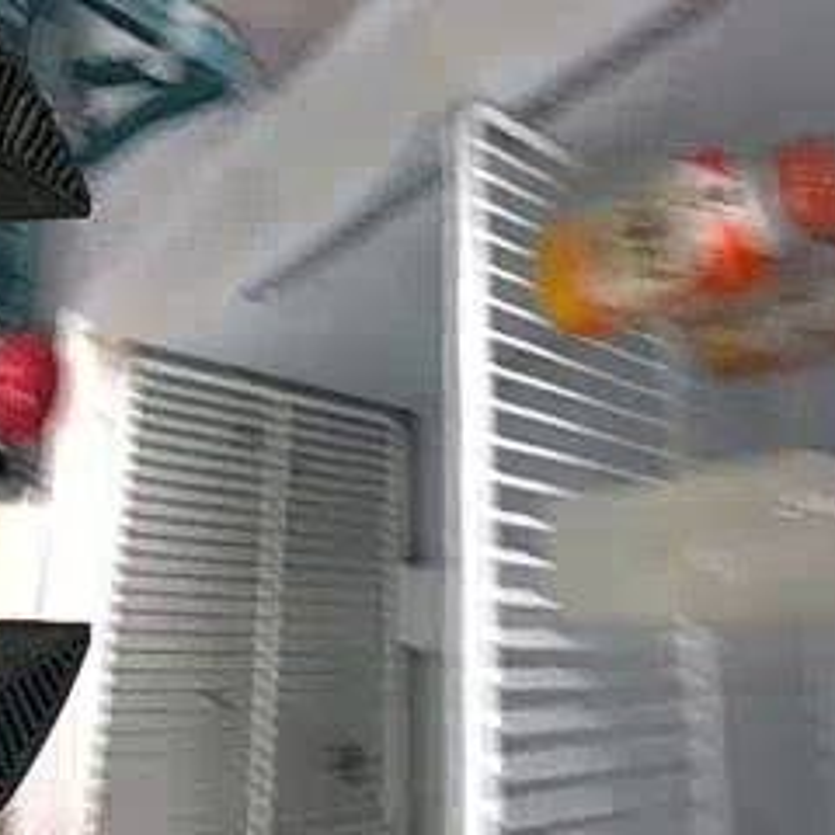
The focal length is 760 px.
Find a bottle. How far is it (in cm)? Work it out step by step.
Pixel: (669, 252)
Opposite edges: (664, 169), (726, 305)
Size in pixels = sqrt((726 - 664)**2 + (305 - 169)**2) = 149 px
Physical size ~ 6.6 cm
Depth = focal length * physical size / size in pixels = 760 * 6.6 / 149 = 33.7 cm
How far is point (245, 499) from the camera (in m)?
0.78
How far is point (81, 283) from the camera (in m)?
0.63
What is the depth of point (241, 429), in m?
0.79
